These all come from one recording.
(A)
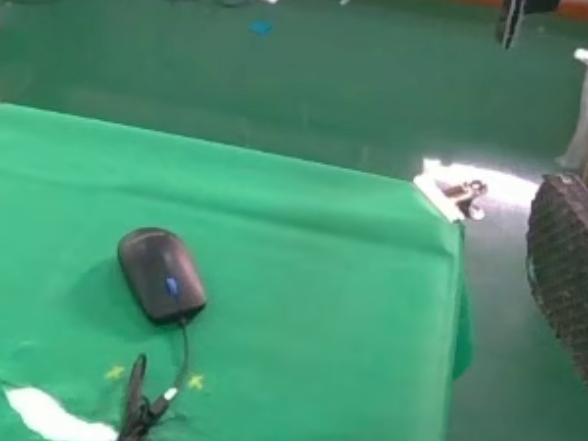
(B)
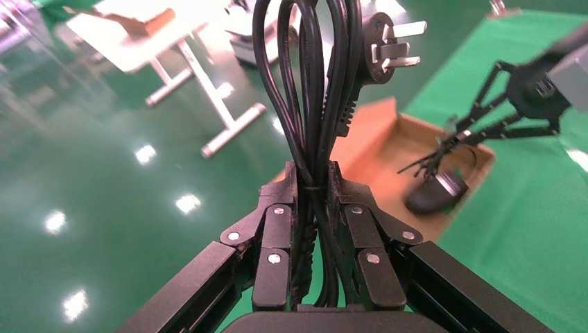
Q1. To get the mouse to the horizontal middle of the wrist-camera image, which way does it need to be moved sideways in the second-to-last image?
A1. right

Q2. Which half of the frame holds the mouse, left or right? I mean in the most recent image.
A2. right

